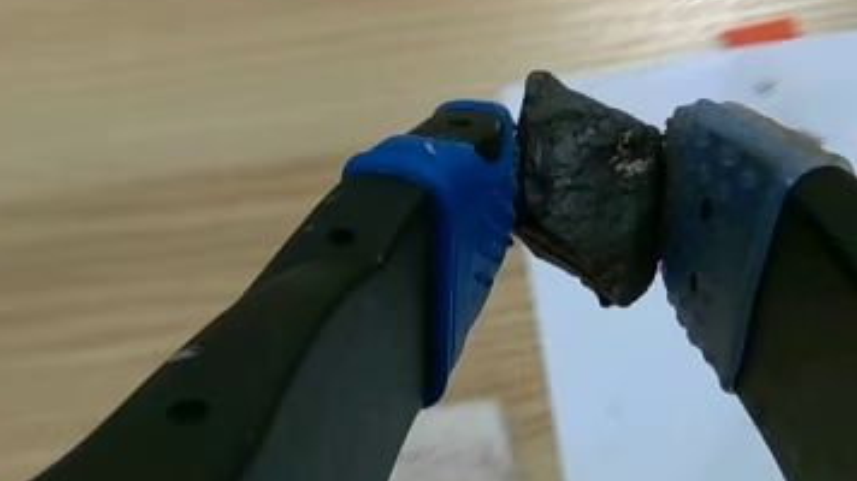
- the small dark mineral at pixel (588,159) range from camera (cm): 14
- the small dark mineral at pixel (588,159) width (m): 0.02
